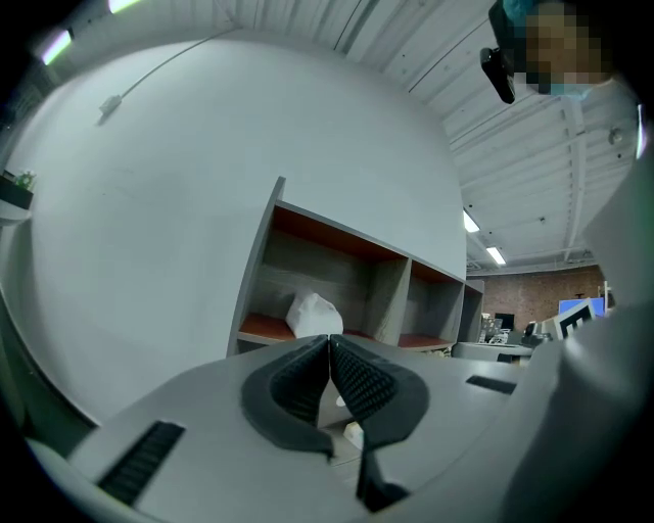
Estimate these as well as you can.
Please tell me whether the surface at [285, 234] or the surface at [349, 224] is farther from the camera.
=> surface at [349, 224]
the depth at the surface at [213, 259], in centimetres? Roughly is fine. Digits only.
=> 29
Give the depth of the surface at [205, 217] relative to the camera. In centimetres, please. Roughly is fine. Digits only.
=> 28
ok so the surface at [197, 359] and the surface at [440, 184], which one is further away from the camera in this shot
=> surface at [440, 184]
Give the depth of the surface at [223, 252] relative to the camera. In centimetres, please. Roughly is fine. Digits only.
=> 29
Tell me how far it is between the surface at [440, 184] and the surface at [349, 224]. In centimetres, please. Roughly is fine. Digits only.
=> 65
